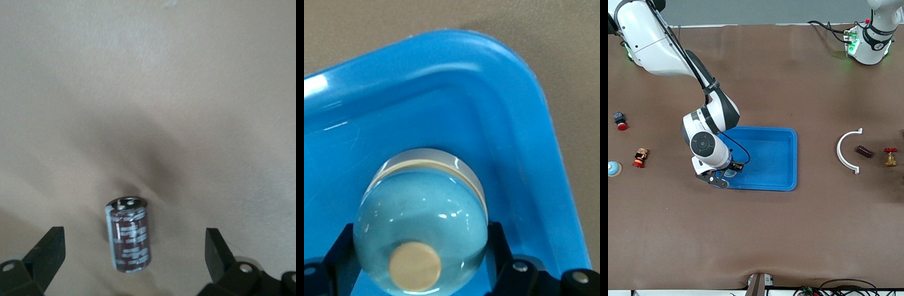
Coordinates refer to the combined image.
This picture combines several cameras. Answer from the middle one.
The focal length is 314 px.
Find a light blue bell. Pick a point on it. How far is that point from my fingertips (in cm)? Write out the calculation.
Where the fingertips would meet: at (422, 235), depth: about 16.4 cm
Light blue bell: at (420, 238), depth: about 12.0 cm
Ahead = object depth - fingertip depth = 12.0 - 16.4 = -4.4 cm
Right of the fingertips: about 0.2 cm
Down from the fingertips: about -1.5 cm
Straight-line distance = sqrt(ahead^2 + right^2 + down^2) = sqrt((-4.4)^2 + 0.2^2 + (-1.5)^2) = 4.7 cm
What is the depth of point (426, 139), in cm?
14.9
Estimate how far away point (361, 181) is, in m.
0.157
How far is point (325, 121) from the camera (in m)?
0.147
